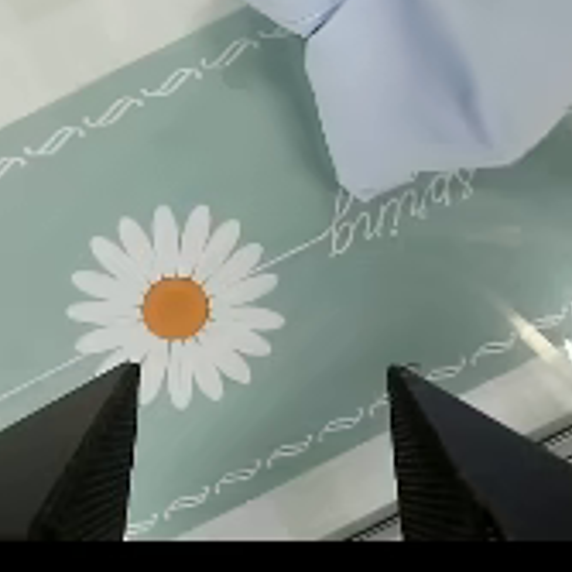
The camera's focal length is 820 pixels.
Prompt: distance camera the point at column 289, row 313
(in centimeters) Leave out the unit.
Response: 48.0

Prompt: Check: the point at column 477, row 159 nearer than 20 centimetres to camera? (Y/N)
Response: N

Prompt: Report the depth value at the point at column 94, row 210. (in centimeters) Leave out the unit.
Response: 44.6

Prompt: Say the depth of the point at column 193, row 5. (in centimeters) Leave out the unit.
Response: 42.9

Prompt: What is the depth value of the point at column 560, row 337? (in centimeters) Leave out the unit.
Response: 51.3

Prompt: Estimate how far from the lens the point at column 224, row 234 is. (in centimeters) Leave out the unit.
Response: 46.2

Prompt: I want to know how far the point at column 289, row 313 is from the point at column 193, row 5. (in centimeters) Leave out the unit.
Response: 17.9

